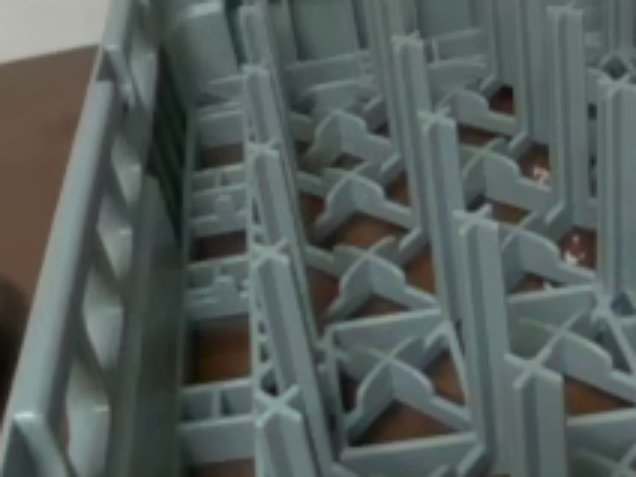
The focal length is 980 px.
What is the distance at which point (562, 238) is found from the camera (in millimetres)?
388

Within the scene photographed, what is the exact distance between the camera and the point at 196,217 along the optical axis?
413mm

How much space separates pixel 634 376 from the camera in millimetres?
311

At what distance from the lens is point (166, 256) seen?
0.354 metres

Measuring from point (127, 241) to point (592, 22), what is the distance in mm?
269

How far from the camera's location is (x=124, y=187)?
323 mm

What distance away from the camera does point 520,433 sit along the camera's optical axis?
0.795 feet

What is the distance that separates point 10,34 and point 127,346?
0.379 metres

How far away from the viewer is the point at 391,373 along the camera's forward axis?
1.075 feet

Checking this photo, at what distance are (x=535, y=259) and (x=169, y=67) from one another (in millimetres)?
191

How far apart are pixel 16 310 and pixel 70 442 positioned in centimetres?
18.2

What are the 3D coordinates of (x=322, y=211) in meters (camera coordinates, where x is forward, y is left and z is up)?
(0.407, -0.001, 0.012)

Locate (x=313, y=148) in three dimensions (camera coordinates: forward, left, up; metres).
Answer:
(0.446, 0.003, 0.041)

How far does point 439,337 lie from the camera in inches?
13.33

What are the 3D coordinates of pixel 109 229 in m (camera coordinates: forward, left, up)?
(0.295, 0.064, 0.003)

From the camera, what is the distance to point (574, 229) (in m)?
0.391
